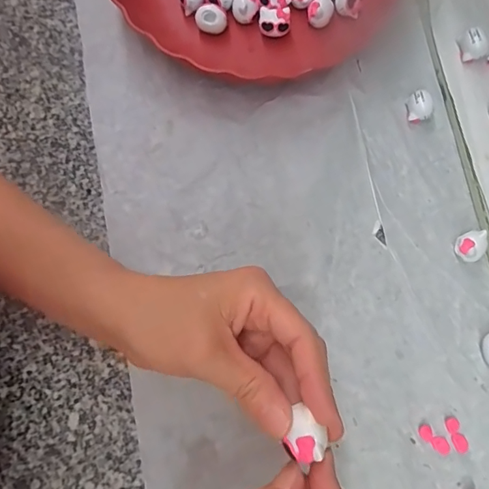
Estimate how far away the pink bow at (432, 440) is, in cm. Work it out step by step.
Edge pixels: (419, 426), (449, 452)
Real size: about 2.9 cm
Size in the image = sqrt((449 - 419)^2 + (452 - 426)^2) = 40 px
Focal length: about 450 px
Distance from the camera = focal length * real size / size in the image = 450 * 2.9 / 40 = 32.6 cm
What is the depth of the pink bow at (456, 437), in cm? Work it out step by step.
Edge pixels: (447, 416), (464, 453)
Real size: about 2.9 cm
Size in the image = sqrt((464 - 447)^2 + (453 - 416)^2) = 41 px
Distance from the camera = focal length * real size / size in the image = 450 * 2.9 / 41 = 31.8 cm
